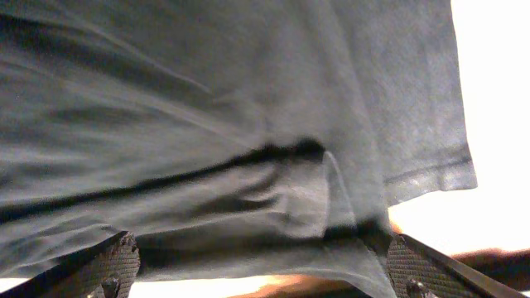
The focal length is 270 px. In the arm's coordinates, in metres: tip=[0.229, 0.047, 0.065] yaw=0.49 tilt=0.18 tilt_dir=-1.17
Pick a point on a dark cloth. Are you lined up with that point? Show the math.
Dark cloth: at (225, 127)
Spot straight below the gripper: (265, 135)
Gap right in the picture ≈ -0.023 m
Gap up in the picture ≈ 0.006 m
Picture right, in the arm's axes = (cos(yaw), sin(yaw)) = (cos(0.49), sin(0.49)) = (0.882, 0.471)
Picture up, in the arm's axes = (-sin(yaw), cos(yaw)) = (-0.471, 0.882)
Move = gap right × picture right + gap up × picture up = -0.023 × (0.882, 0.471) + 0.006 × (-0.471, 0.882) = (-0.023, -0.006) m
Goal = tip + move = (0.229, 0.047) + (-0.023, -0.006) = (0.206, 0.041) m
Distance to move = √((-0.023)² + (-0.006)²) = 0.024 m
Lined up (within 0.02 m)? 0.024 ≥ 0.02, so no
